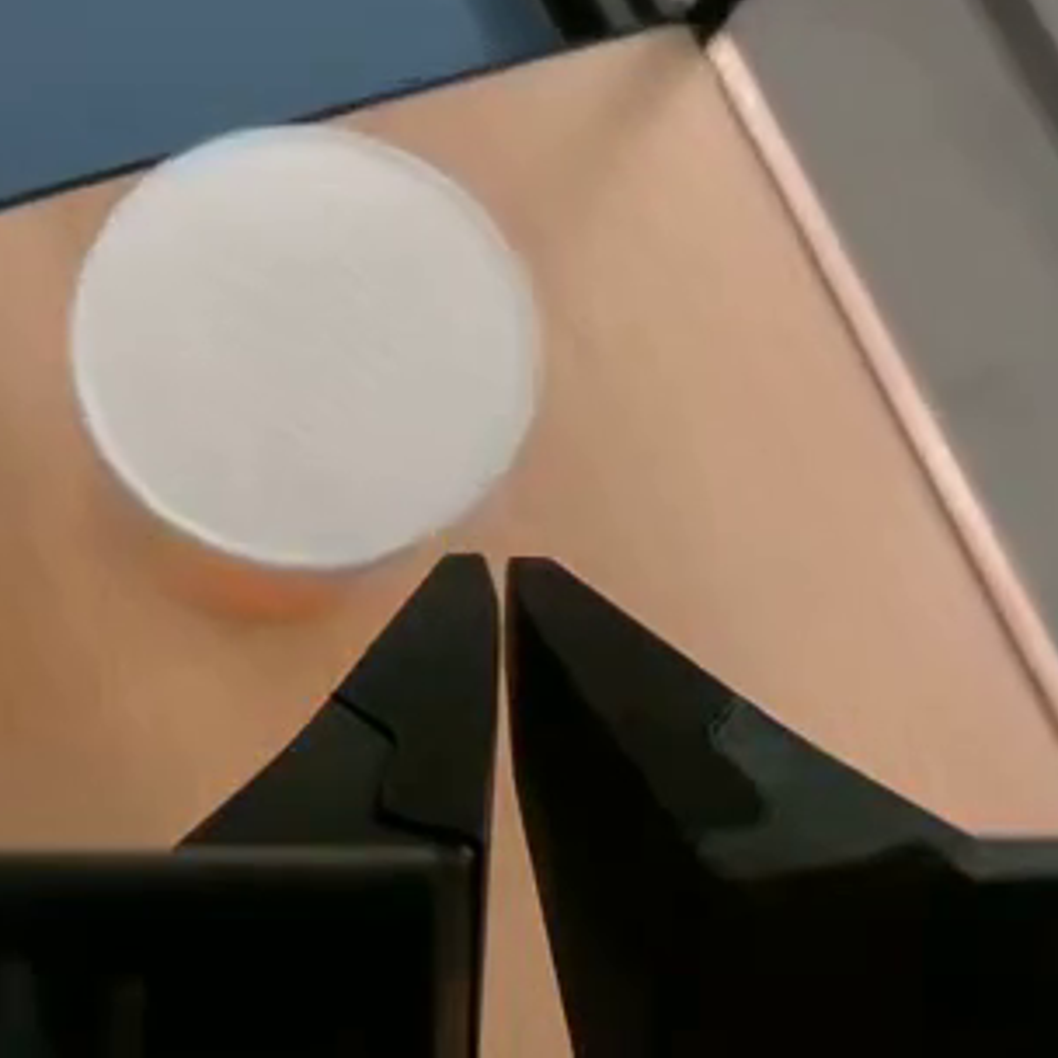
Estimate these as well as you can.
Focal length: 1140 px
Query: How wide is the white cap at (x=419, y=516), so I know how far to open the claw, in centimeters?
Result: 4.5 cm.
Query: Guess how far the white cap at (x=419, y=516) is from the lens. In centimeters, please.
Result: 10.5 cm.
